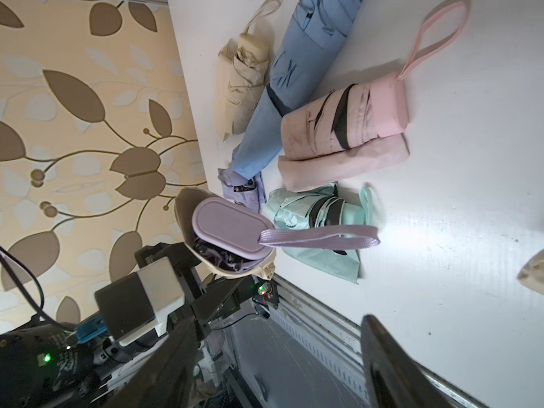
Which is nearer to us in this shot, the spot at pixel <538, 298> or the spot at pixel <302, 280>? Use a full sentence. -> From the camera's viewpoint, the closer of the spot at pixel <538, 298> and the spot at pixel <302, 280> is the spot at pixel <538, 298>.
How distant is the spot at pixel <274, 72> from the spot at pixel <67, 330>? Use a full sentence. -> The real-world distance between the spot at pixel <67, 330> and the spot at pixel <274, 72> is approximately 13.1 inches.
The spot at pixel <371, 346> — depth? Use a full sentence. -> The spot at pixel <371, 346> appears at a camera distance of 3.5 inches.
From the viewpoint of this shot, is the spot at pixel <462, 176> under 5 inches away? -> No
